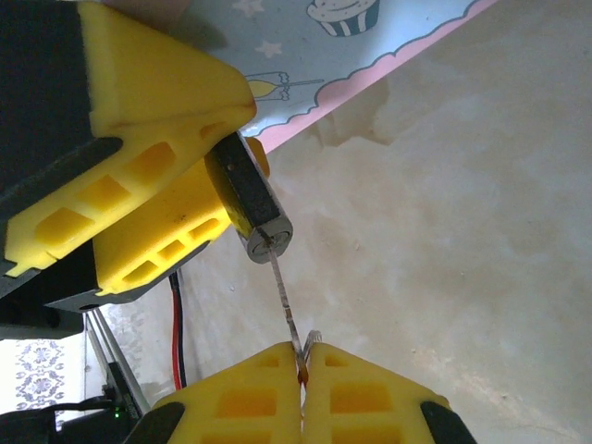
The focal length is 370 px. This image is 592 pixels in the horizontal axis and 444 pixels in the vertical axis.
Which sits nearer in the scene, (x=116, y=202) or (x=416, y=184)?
(x=116, y=202)

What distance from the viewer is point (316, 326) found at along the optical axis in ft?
0.53

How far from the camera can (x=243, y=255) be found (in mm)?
210

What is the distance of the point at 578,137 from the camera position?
86mm

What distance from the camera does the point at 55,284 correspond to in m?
0.11

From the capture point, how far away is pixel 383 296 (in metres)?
0.13

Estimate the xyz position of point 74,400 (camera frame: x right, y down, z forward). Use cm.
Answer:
(-41.7, 33.0, 67.7)

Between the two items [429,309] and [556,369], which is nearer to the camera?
[556,369]

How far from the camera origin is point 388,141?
12.9 cm

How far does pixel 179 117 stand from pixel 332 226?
0.306 ft

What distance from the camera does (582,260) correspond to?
0.09m

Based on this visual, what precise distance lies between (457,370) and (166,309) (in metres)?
0.26

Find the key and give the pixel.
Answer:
(285, 301)

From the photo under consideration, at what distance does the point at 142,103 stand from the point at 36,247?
1.41 inches

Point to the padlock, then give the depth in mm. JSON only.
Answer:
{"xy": [248, 199], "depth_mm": 87}

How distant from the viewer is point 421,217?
120 mm

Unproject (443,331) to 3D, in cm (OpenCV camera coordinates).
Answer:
(4.7, 3.3, 11.4)

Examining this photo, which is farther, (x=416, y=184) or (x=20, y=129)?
(x=416, y=184)

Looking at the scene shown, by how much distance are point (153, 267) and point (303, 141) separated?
8.7 centimetres
